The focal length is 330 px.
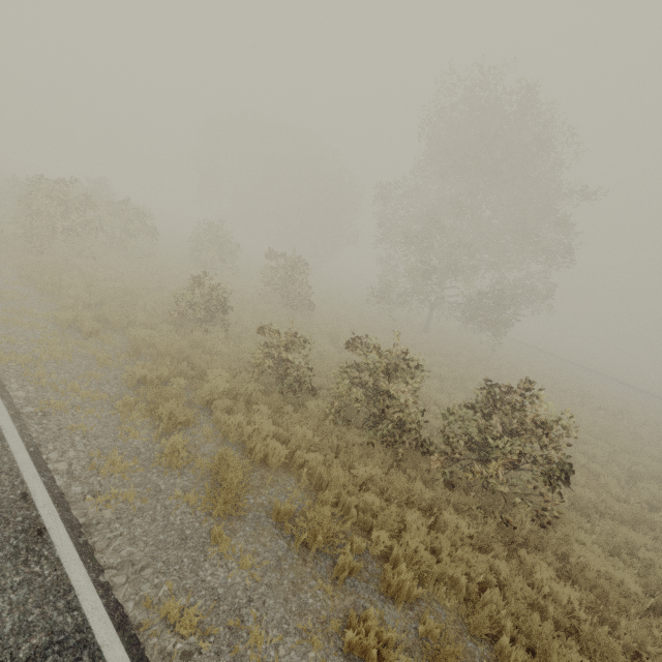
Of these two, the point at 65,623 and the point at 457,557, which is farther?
the point at 457,557

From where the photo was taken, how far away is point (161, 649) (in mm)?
3564

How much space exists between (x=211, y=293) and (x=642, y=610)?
14135 mm

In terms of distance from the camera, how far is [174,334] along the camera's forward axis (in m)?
11.2

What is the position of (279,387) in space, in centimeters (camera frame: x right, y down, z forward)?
(-145, 160, 939)

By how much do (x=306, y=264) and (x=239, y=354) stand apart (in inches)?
355

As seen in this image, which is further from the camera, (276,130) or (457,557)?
(276,130)

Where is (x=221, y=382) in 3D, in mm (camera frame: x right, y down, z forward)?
(-2725, 1279, 8266)

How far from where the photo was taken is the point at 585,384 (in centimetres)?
2648

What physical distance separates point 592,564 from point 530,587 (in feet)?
5.85

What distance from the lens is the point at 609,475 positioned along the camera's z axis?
11.5m

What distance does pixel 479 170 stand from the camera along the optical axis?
2161 cm

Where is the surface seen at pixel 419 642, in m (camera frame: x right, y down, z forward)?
(1.20, 4.23, 4.49)

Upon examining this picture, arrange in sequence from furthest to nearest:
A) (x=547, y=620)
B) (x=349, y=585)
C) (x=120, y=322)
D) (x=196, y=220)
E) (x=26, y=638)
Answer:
(x=196, y=220), (x=120, y=322), (x=547, y=620), (x=349, y=585), (x=26, y=638)

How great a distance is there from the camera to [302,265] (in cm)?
1900

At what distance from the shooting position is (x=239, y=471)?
224 inches

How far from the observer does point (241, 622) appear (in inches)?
160

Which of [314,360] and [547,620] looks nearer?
[547,620]

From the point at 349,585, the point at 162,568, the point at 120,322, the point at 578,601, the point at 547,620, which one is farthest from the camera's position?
the point at 120,322

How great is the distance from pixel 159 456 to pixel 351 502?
3.65 metres
